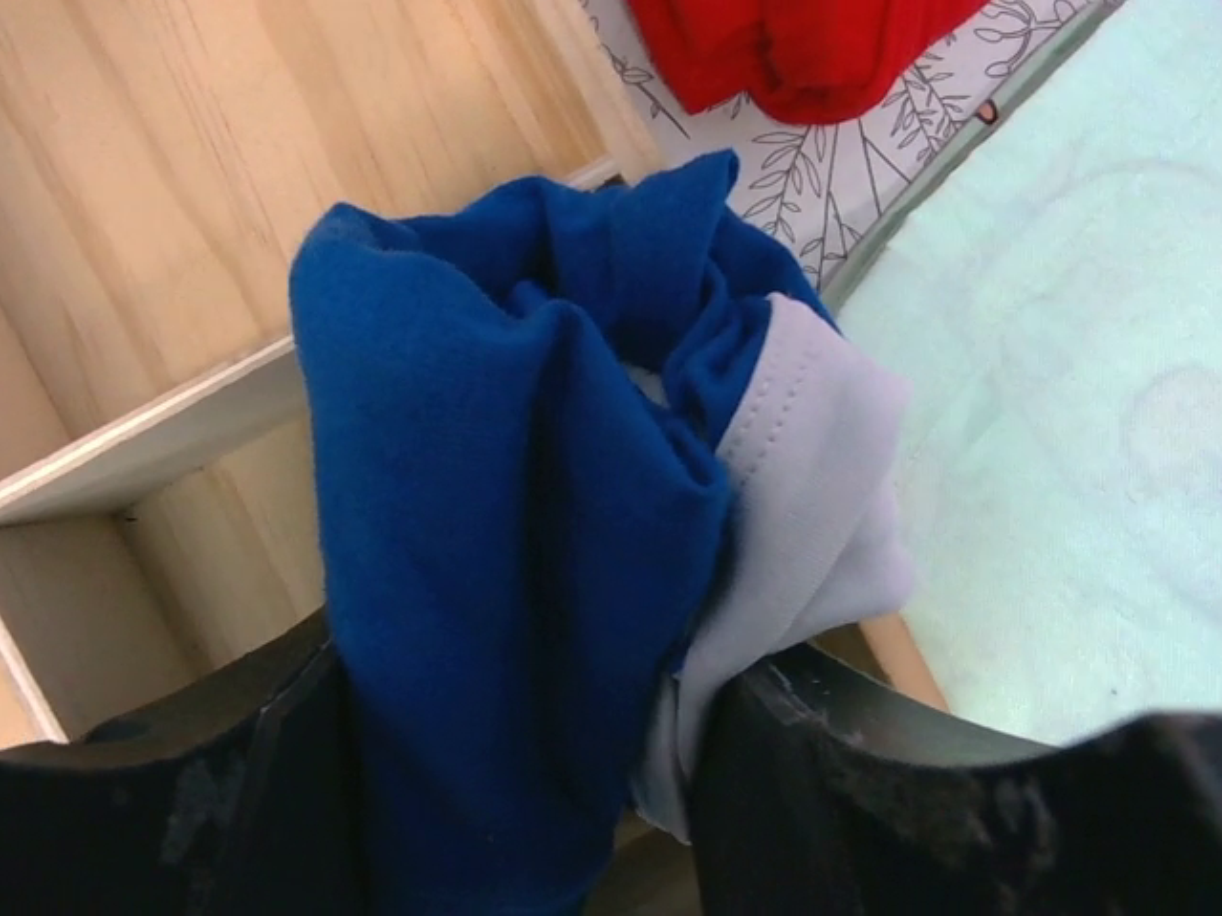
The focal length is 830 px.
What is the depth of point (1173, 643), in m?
0.163
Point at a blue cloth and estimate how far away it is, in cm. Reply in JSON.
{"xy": [523, 490], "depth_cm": 8.8}
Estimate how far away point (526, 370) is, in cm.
8.2
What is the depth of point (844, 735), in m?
0.069
